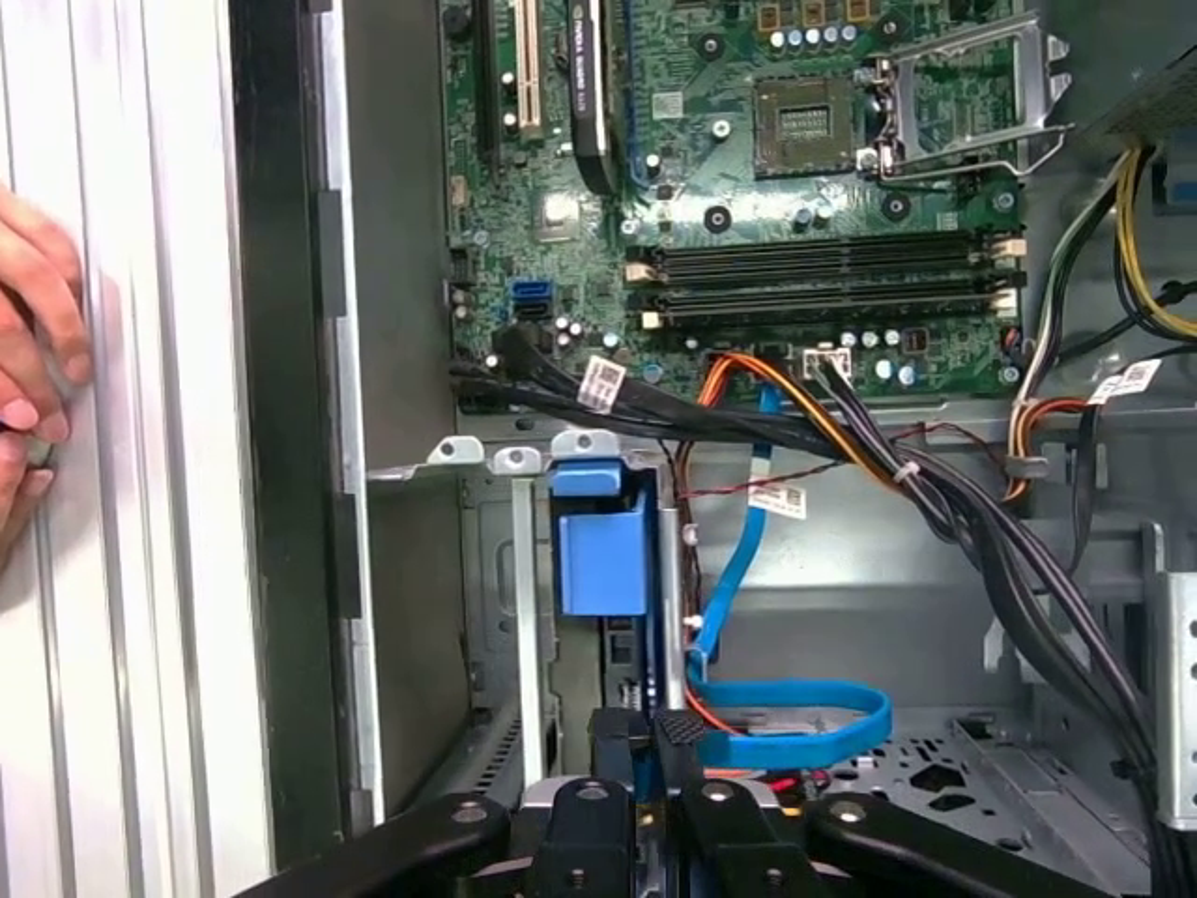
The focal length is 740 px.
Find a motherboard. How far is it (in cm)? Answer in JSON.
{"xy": [676, 191], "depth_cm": 32.5}
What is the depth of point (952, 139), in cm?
30.9
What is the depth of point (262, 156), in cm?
18.1
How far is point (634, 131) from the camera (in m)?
0.325
